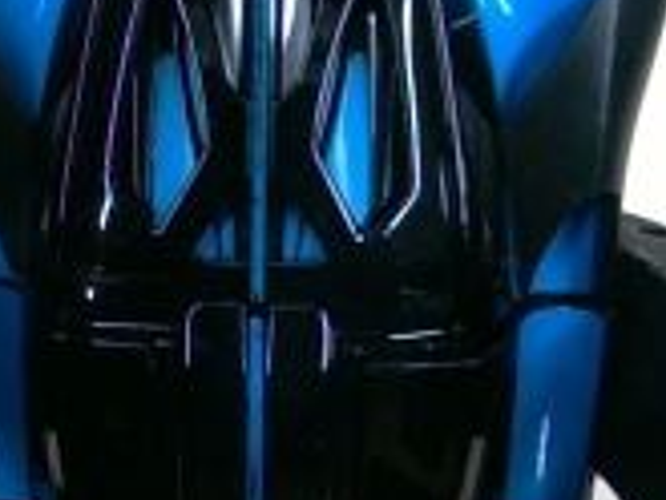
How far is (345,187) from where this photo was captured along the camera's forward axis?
0.244 feet

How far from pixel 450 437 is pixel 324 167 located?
2.6cm

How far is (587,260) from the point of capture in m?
0.078

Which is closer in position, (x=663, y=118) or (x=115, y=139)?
(x=115, y=139)

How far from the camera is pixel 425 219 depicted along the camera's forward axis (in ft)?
0.248

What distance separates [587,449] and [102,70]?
0.054m

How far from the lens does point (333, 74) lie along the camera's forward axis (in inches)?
2.84

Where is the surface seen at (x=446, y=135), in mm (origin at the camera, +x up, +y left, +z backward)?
(10, -9, -74)

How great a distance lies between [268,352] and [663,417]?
0.035 metres

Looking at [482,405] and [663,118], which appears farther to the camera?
[663,118]

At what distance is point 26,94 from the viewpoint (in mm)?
69

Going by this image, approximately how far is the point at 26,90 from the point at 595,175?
47 mm

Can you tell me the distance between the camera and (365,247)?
7.5cm

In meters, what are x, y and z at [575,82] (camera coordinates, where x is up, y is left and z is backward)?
(0.013, -0.019, -0.073)

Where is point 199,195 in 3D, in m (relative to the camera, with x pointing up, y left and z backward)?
(0.005, 0.011, -0.073)

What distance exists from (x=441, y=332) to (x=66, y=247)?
3.3 centimetres

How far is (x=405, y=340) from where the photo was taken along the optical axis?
77mm

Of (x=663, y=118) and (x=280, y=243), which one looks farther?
(x=663, y=118)

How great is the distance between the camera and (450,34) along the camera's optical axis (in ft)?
0.235

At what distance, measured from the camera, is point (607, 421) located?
0.293 ft
